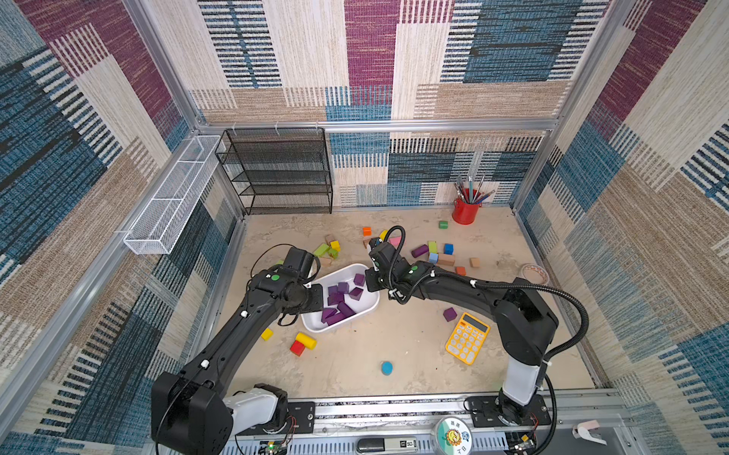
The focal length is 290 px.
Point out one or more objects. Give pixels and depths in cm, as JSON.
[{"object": "red cube block", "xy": [297, 348], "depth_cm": 85.9}, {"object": "red pen cup", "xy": [464, 214], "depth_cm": 116.8}, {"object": "yellow calculator", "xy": [466, 341], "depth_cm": 86.2}, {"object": "yellow cylinder block", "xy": [311, 343], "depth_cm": 85.5}, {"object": "blue round block", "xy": [387, 367], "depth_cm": 81.3}, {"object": "purple cube by calculator", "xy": [450, 316], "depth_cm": 90.7}]
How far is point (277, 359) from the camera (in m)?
0.850
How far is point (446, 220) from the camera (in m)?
1.186
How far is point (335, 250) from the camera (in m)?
1.069
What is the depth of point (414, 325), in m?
0.894
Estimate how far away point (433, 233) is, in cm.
116.0
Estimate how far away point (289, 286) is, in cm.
56.9
